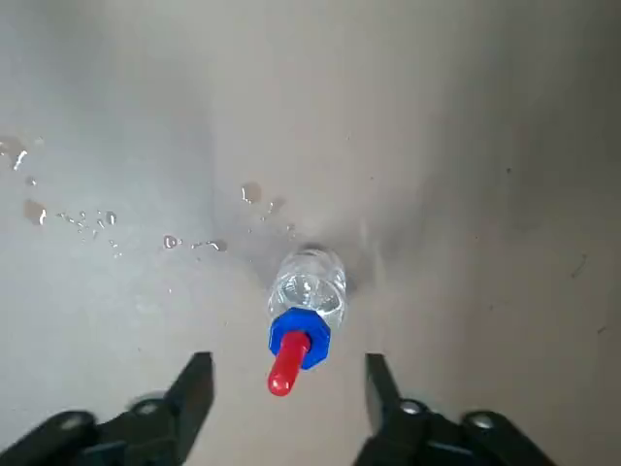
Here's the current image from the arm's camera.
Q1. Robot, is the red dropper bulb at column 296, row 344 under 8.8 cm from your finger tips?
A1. Yes.

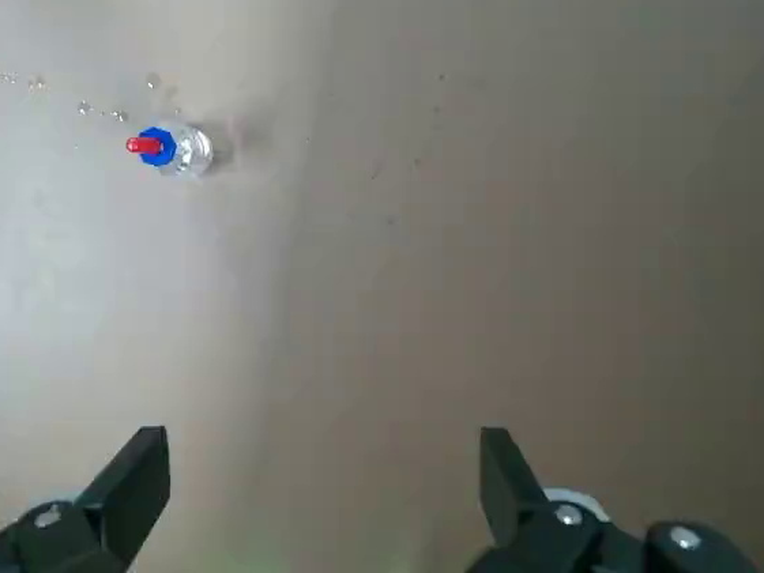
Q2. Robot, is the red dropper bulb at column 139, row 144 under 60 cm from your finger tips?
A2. Yes.

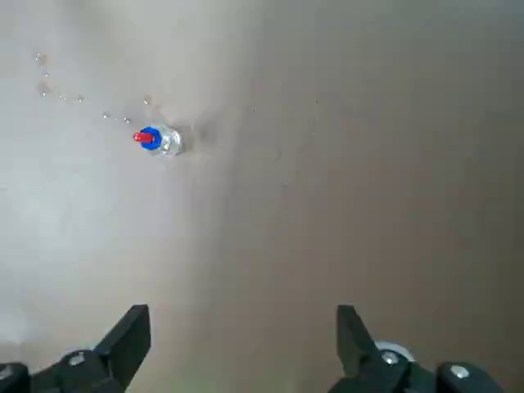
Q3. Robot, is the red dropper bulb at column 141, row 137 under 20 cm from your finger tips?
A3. No.

